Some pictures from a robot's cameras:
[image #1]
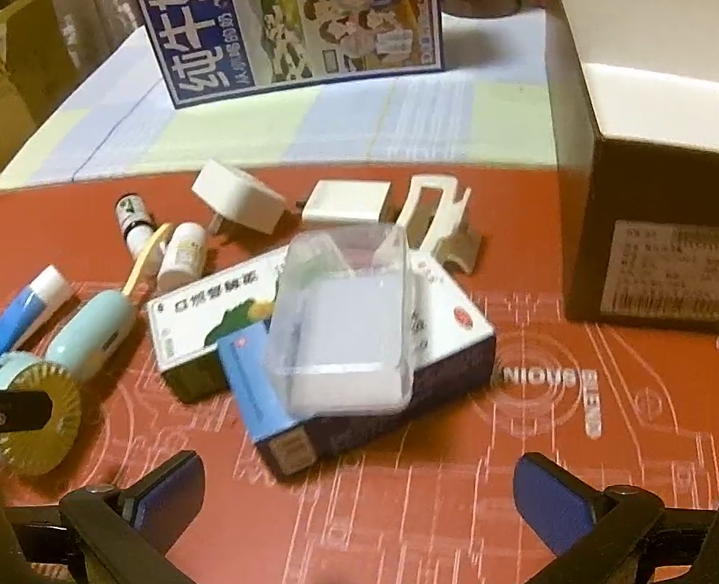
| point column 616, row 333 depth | 0.278 metres |
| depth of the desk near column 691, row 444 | 0.226 metres |
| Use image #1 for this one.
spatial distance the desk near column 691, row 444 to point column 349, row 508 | 0.169 metres |
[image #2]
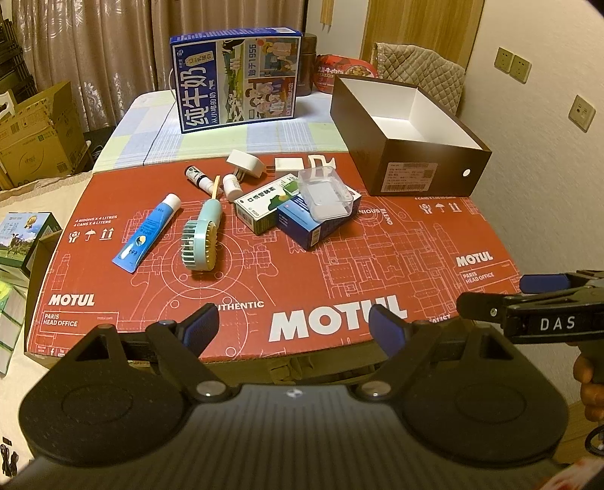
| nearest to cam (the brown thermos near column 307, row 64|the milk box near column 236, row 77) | the milk box |
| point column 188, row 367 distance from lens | 0.068 metres |
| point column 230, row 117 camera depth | 0.600 metres |
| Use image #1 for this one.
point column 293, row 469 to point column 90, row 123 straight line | 0.497 metres |
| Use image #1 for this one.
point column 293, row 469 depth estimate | 0.243 metres |
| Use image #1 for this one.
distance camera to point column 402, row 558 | 0.214 metres |
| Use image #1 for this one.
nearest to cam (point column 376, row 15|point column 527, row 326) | point column 527, row 326 |
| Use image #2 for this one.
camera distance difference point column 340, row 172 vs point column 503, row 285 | 0.159 metres |
